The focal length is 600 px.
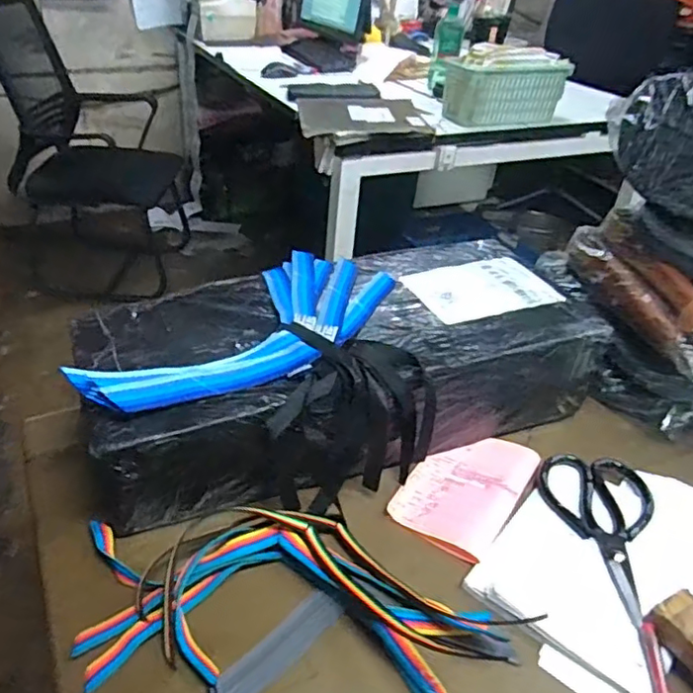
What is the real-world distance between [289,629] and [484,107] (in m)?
1.396

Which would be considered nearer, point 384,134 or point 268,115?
point 384,134

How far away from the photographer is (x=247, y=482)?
21.27 inches

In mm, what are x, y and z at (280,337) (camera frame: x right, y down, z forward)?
(-61, -7, 544)

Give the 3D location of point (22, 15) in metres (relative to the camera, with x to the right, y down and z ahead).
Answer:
(-1.038, -1.054, 1.914)

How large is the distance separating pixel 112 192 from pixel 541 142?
69.89 inches

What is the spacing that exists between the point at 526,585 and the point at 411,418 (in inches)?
6.72

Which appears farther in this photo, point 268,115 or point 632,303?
point 268,115

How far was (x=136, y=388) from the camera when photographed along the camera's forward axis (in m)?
0.479

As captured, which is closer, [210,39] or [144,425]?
[144,425]

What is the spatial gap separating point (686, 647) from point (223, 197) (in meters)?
2.594

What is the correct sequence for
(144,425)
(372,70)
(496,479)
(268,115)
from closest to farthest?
(144,425) → (496,479) → (372,70) → (268,115)

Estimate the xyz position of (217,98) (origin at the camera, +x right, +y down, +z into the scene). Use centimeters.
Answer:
(-53.0, -100.6, 249.3)

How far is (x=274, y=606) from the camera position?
47.7 cm

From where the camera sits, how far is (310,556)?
1.638 ft

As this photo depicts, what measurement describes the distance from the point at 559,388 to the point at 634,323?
0.389 ft

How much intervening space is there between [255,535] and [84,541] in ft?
0.492

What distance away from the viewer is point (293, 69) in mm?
1934

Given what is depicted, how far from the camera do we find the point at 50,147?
2167mm

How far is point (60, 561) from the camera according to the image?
1.576 ft

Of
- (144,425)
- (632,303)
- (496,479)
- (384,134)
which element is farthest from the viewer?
(384,134)

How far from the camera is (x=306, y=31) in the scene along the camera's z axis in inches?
91.00

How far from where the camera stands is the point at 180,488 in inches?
20.23
